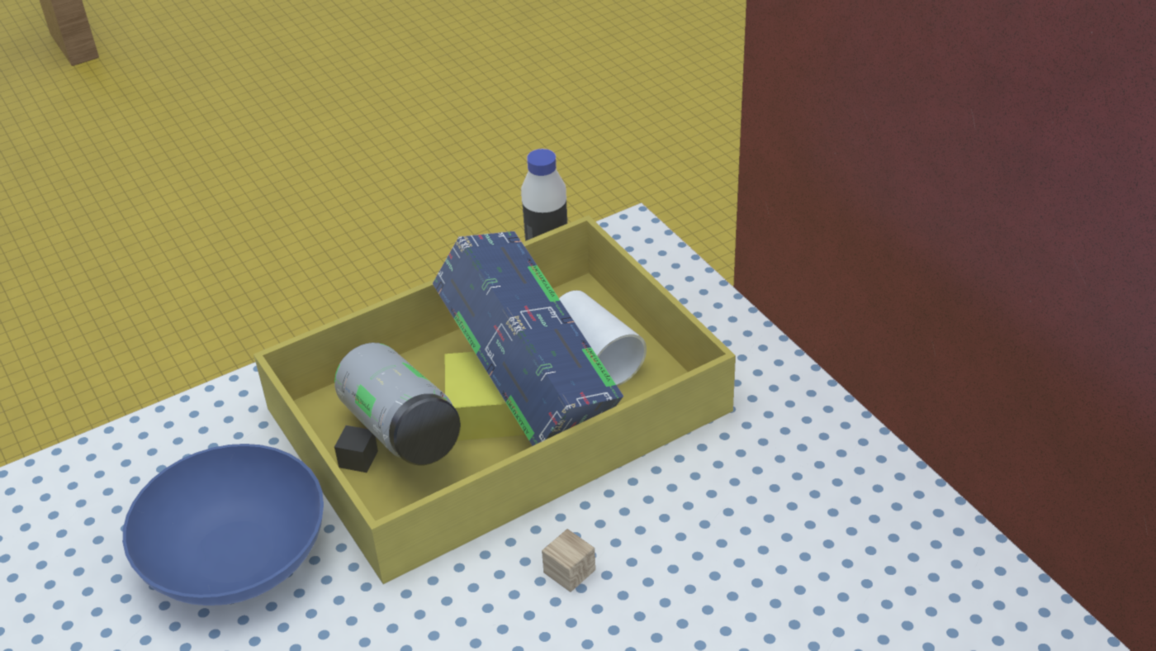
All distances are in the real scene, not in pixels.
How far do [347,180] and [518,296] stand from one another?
60.95 inches

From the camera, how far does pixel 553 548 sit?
1.255m

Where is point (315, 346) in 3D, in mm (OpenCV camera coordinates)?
(-257, 21, 1418)

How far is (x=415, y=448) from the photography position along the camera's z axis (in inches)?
50.90

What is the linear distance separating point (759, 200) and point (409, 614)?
0.718 m

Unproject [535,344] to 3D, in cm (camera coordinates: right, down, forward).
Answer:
(-3.9, 1.8, 131.9)

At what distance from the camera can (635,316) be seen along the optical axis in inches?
59.50

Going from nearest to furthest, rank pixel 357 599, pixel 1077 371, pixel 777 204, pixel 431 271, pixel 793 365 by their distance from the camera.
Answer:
pixel 357 599
pixel 1077 371
pixel 793 365
pixel 777 204
pixel 431 271

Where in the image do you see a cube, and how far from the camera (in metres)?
(568, 560), 1.245 metres

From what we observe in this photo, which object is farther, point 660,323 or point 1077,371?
point 660,323

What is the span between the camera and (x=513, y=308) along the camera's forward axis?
1339mm

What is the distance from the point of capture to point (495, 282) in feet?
4.437

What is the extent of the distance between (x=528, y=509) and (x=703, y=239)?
1.392 m

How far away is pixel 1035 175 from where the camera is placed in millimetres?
1293

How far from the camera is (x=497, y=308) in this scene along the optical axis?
4.401ft

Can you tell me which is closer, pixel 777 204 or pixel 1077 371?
pixel 1077 371

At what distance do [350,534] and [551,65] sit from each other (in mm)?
1947

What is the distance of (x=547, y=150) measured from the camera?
1518mm
